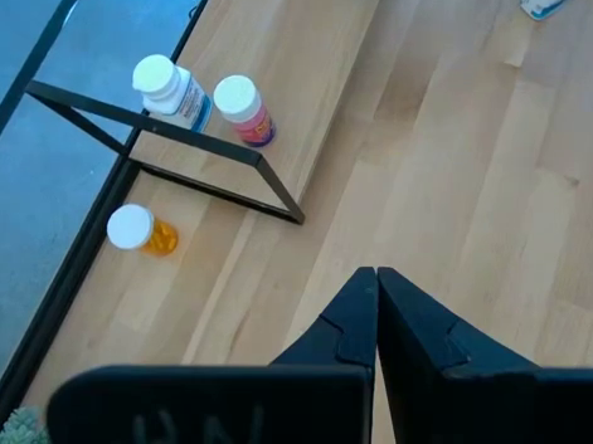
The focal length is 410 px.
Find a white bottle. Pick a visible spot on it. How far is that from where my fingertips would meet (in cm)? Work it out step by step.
Where the fingertips would meet: pixel (373, 292), depth ≈ 11.0 cm
White bottle: pixel (176, 103), depth ≈ 38.1 cm
Ahead = object depth - fingertip depth = 38.1 - 11.0 = 27.1 cm
Right of the fingertips ≈ -15.9 cm
Down from the fingertips ≈ -13.0 cm
Total distance = sqrt(ahead^2 + right^2 + down^2) = sqrt(27.1^2 + (-15.9)^2 + (-13.0)^2) = 34.0 cm
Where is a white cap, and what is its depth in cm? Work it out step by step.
Location: (129, 229)
Edges: (119, 248), (140, 206)
Size in pixels = sqrt((140 - 119)^2 + (248 - 206)^2) = 47 px
Actual size ≈ 4.5 cm
Depth = focal length * actual size / size in pixels = 410 * 4.5 / 47 = 39.3 cm
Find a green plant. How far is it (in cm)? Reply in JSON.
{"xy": [20, 427], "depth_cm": 32.8}
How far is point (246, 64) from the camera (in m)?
0.46
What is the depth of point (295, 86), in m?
0.44
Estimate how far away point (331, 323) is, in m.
0.07
